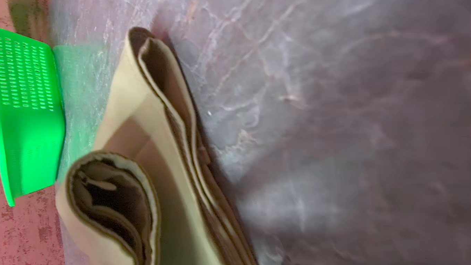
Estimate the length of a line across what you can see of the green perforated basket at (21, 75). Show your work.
Real size ≈ 33.0 cm
Opposite edges: (15, 33), (38, 190)
Apparent size = √((38 - 15)² + (190 - 33)²) = 159 px
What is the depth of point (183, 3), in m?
0.13
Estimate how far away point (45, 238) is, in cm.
68.0
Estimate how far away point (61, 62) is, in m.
0.42
